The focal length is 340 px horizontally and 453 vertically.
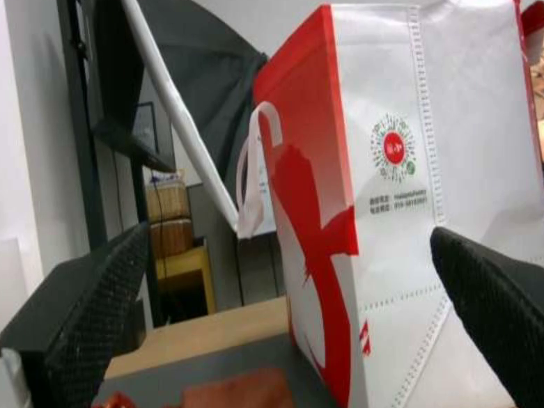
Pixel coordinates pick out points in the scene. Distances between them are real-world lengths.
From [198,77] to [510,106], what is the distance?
2.840ft

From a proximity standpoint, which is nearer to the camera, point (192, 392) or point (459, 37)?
point (459, 37)

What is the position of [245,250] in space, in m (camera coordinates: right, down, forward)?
(-0.214, 0.283, 2.721)

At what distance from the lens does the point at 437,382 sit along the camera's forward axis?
1.000ft

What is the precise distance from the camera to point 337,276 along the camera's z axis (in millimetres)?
315

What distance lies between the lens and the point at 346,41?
0.962 feet

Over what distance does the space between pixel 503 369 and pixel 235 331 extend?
653 millimetres

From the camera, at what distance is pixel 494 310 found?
0.096 metres

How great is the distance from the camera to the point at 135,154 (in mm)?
1191

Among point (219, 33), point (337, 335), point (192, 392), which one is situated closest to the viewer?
point (337, 335)

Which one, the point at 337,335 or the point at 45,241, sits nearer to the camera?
the point at 337,335

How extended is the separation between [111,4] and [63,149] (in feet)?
1.152

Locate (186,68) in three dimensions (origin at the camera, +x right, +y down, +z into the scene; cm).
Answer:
(-25.6, -30.2, 101.7)

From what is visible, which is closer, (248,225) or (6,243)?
(248,225)

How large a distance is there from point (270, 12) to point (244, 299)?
5.742 feet

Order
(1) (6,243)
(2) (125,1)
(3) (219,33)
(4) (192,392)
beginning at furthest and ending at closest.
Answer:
(3) (219,33) > (2) (125,1) > (1) (6,243) > (4) (192,392)

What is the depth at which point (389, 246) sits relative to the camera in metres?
0.299

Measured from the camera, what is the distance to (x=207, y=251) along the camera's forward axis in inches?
105.67

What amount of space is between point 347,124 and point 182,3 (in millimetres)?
942

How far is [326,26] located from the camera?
0.946 feet

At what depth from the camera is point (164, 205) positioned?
236.5cm

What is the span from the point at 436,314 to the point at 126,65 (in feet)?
3.539

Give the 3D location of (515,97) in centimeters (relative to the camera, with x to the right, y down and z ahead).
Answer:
(22.3, -7.3, 32.3)
